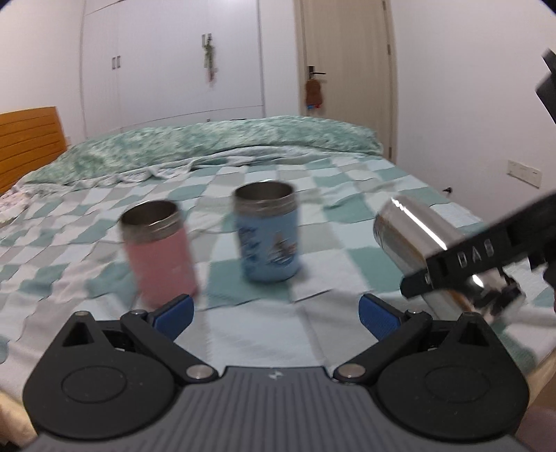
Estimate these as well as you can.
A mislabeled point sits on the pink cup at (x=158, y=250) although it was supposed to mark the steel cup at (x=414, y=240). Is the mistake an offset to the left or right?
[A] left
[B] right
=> A
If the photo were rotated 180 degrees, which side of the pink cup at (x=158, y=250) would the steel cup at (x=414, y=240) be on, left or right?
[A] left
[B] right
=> A
